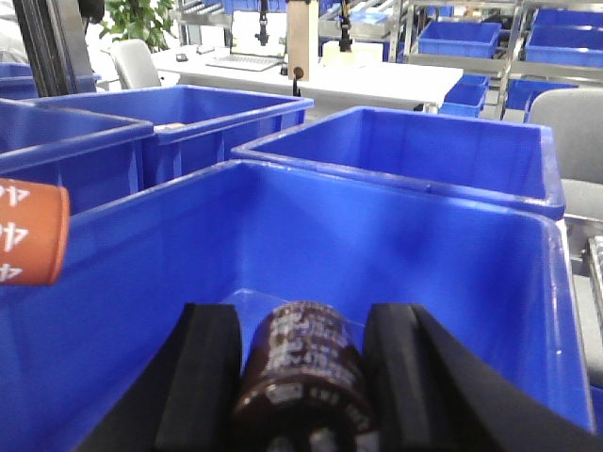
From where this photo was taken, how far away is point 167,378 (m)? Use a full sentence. The depth of point 167,378 is 0.087 metres.
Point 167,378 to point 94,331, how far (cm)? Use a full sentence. The Euclidean distance from point 167,378 to point 94,331 measures 29.9 centimetres.
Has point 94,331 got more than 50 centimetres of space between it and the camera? no
